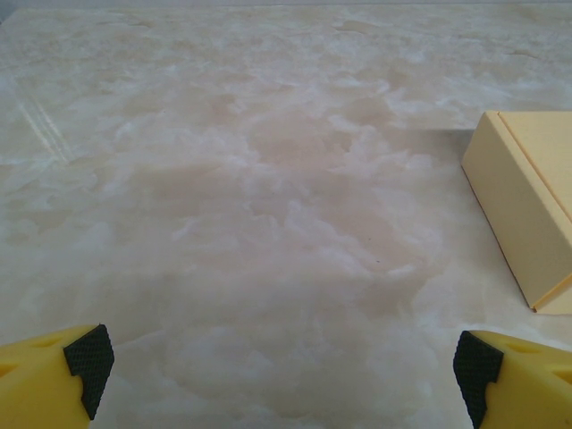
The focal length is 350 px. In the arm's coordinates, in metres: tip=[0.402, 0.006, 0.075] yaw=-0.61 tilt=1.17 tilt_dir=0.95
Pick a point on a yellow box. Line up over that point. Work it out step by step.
Yellow box: pixel (517, 161)
Where the gripper would land: (278, 403)
Error right in the image ≈ 0.115 m
Error up in the image ≈ 0.097 m
Image right, in the arm's axes = (cos(yaw), sin(yaw)) = (cos(-0.61), sin(-0.61)) = (0.820, -0.573)
Image up, in the arm's axes = (-sin(yaw), cos(yaw)) = (0.573, 0.820)
Move = error right * image right + error up * image up = 0.115 * (0.820, -0.573) + 0.097 * (0.573, 0.820) = (0.150, 0.014) m
Goal = tip + move = (0.402, 0.006) + (0.150, 0.014) = (0.552, 0.020) m
Length of the move = sqrt(0.150^2 + 0.014^2) = 0.151 m
Lined up to begin with (within 0.02 m)? 0.151 >= 0.02, so no
